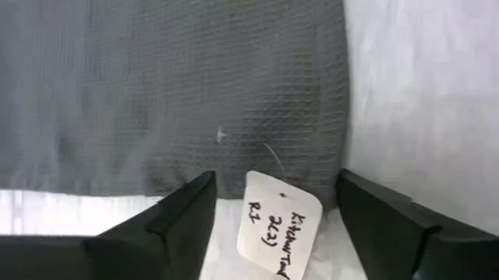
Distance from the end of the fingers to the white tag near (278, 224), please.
2.0 cm
